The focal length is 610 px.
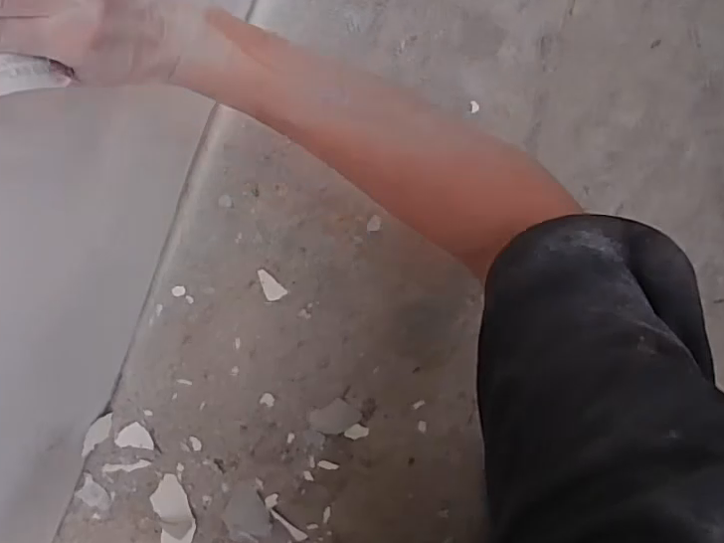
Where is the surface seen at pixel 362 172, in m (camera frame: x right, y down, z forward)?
(0.001, -0.051, 0.318)

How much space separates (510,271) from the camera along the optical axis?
0.296 m

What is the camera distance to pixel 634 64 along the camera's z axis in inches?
18.60

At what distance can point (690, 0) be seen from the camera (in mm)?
452

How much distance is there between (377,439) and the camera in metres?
0.589

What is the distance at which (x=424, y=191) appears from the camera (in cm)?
31.7

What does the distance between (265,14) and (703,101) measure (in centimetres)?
41.3

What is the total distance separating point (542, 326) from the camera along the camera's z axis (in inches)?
9.98

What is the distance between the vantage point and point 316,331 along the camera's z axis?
22.43 inches

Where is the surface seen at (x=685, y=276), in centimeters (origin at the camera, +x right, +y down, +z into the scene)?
(15.7, 0.6, 26.1)

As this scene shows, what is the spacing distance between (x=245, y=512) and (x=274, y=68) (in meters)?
0.496

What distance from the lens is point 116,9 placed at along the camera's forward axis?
0.253 meters

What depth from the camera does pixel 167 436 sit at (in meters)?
0.630

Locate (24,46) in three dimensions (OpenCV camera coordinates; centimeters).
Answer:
(-14.7, -10.2, 23.0)
